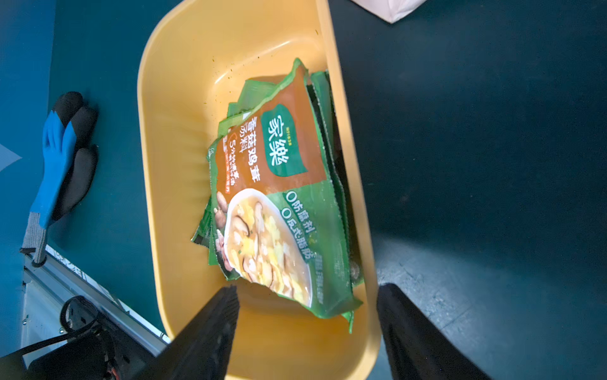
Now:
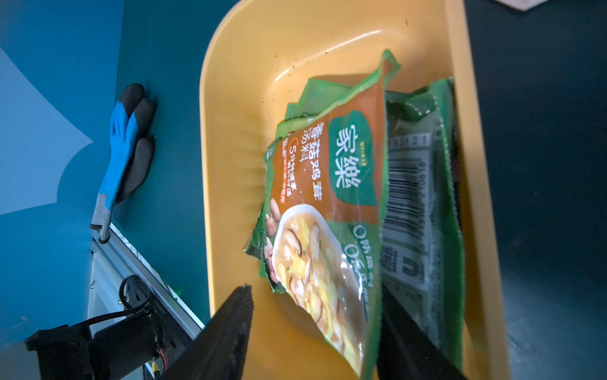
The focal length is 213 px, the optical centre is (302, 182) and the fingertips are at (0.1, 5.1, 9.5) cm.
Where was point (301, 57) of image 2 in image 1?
[237, 61]
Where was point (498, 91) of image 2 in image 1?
[384, 85]
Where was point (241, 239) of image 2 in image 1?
[187, 229]
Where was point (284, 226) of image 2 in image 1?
[231, 214]
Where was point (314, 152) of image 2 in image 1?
[252, 142]
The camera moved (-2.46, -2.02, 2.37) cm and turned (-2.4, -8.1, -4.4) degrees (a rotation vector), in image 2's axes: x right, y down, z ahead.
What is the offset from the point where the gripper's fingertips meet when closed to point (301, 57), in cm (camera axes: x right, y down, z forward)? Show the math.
Match in image 1: (237, 61)
Lens distortion: small
Without the rotation = (237, 61) rotated by (2.4, 8.1, 4.4) degrees = (277, 49)
Parallax in x = 277 - 301 = -24 px
Pixels from centre = 277 - 302 = -25 px
Depth = (focal length * move right - pixels from centre * move ahead) / parallax = (213 * (-2.46) - (-25) * 2.37) / (-24) = (-523.98 - (-59.25)) / (-24) = -464.73 / (-24) = 19.4 cm
Right of the camera: about -0.1 cm
Down from the camera: about -10.6 cm
From the fingertips = (right, down, depth) - fingertips = (-0.1, -10.6, 19.4) - (0.1, 5.1, 9.5) = (-0.2, -15.7, 9.9) cm
Between the fingers? no
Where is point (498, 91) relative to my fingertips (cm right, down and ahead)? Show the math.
Match in image 1: (384, 85)
Lens distortion: small
Without the rotation = (384, 85) rotated by (2.4, 8.1, 4.4) degrees = (432, 75)
Parallax in x = 432 - 498 = -66 px
Pixels from centre = 432 - 302 = 130 px
Depth = (focal length * move right - pixels from centre * move ahead) / parallax = (213 * (-2.46) - 130 * 2.37) / (-66) = (-523.98 - 308.1) / (-66) = -832.08 / (-66) = 12.6 cm
Right of the camera: about 11.6 cm
Down from the camera: about -5.0 cm
From the fingertips = (right, down, depth) - fingertips = (11.6, -5.0, 12.6) - (0.1, 5.1, 9.5) = (11.5, -10.1, 3.1) cm
Between the fingers? no
